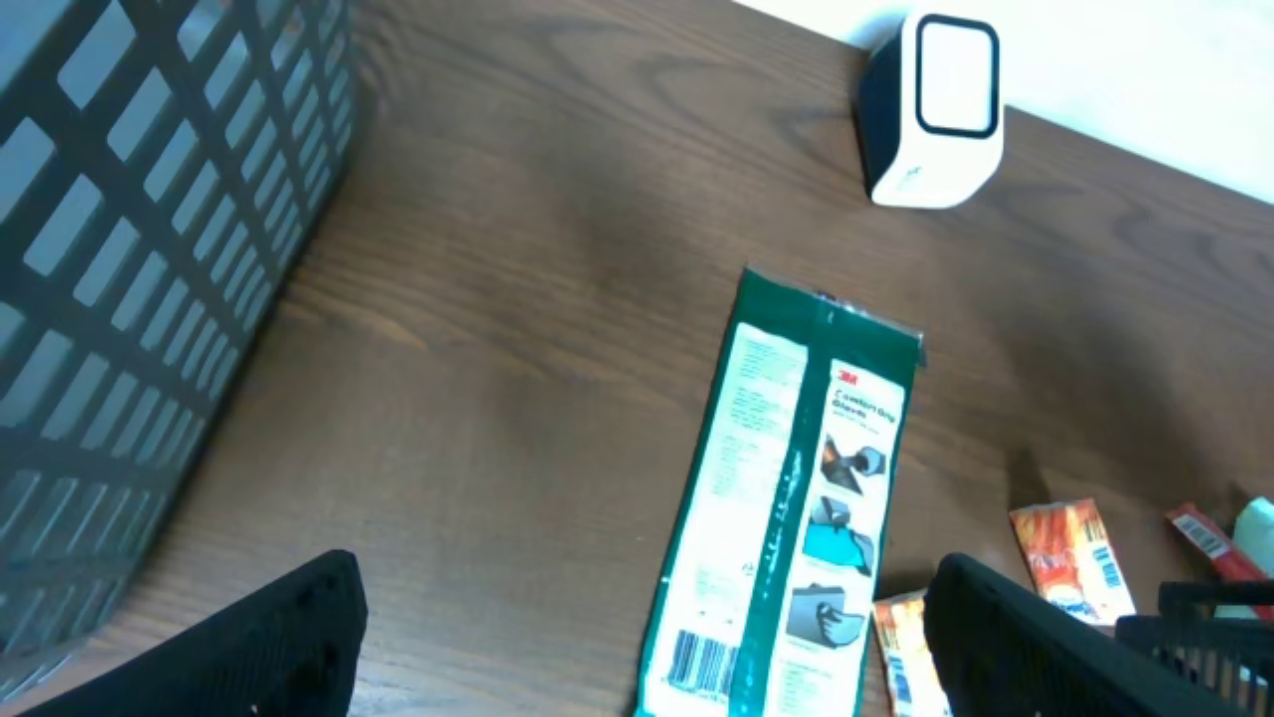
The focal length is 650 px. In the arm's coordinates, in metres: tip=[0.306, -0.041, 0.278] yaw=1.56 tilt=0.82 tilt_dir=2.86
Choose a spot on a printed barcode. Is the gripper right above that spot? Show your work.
Printed barcode: pixel (701, 674)
Spot straight below the gripper: (497, 580)
Gap right in the image ~ 0.116 m
Gap up in the image ~ -0.049 m
Image right, in the arm's axes = (cos(yaw), sin(yaw)) = (cos(1.56), sin(1.56)) = (0.011, 1.000)
Image up, in the arm's axes = (-sin(yaw), cos(yaw)) = (-1.000, 0.011)
Move = gap right * image right + gap up * image up = 0.116 * (0.011, 1.000) + (-0.049) * (-1.000, 0.011) = (0.050, 0.115) m
Goal = tip + move = (0.306, -0.041) + (0.050, 0.115) = (0.356, 0.074) m
Length of the move = sqrt(0.050**2 + 0.115**2) = 0.125 m
Lined up (within 0.02 m)? 0.125 >= 0.02, so no
